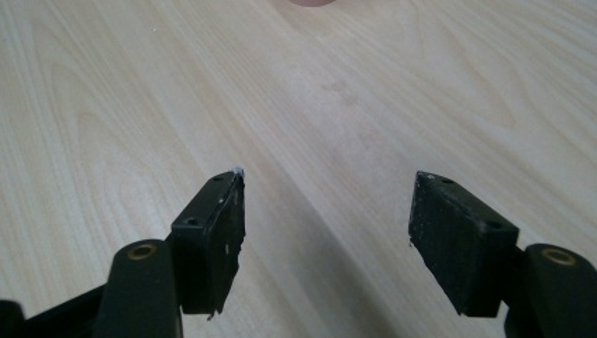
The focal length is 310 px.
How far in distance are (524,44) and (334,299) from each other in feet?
0.540

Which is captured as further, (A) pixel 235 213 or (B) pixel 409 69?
(B) pixel 409 69

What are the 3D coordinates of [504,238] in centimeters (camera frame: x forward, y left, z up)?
(6.5, -4.5, -1.5)

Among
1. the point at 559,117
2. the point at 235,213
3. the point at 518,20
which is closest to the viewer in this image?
the point at 235,213

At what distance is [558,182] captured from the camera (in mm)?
136

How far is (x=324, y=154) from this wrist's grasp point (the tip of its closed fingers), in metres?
0.039

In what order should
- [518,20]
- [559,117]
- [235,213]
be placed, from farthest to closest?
[518,20] → [559,117] → [235,213]

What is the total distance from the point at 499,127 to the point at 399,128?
4.8 cm

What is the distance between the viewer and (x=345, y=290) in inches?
5.00

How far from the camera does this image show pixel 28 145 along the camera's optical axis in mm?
163

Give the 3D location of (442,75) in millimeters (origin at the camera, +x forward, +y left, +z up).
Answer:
(159, -76, 49)

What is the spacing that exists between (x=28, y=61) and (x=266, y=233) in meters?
0.181

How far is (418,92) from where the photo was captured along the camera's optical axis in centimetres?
15.7

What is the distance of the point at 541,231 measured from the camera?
130mm

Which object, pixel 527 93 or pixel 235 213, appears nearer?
pixel 235 213

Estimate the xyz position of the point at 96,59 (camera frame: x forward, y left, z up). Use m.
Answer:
(0.179, 0.119, 0.064)

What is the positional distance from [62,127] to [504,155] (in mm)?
227

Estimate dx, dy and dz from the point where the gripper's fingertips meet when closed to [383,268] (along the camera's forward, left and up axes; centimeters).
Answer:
(1.7, -2.7, -3.5)

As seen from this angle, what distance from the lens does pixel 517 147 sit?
143 mm

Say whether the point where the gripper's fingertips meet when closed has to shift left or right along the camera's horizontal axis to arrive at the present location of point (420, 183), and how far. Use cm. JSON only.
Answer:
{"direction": "right", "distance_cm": 2.8}

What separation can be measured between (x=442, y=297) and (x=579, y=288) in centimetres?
7.5

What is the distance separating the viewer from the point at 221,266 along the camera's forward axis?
0.245ft

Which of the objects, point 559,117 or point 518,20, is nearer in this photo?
point 559,117

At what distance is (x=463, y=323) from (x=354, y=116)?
0.331 ft

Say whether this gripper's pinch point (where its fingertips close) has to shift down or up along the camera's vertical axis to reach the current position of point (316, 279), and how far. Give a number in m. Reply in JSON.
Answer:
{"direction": "down", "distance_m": 0.040}

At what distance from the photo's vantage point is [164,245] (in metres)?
0.067

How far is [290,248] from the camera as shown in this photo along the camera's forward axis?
0.134 meters
